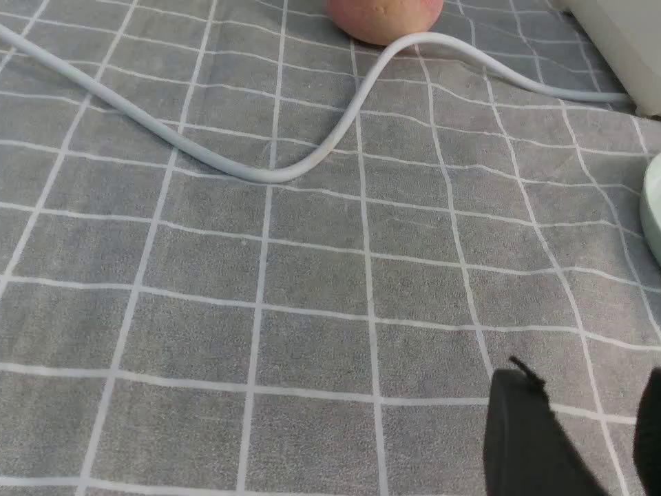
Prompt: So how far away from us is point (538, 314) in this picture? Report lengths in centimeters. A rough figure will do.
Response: 28 centimeters from the camera.

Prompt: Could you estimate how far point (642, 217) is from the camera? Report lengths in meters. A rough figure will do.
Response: It's about 0.33 meters away.

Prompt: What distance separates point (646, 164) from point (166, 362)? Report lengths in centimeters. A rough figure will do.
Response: I get 31 centimeters.

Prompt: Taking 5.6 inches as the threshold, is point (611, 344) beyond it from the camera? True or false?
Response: True.

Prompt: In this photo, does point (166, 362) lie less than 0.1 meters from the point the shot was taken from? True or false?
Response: False.

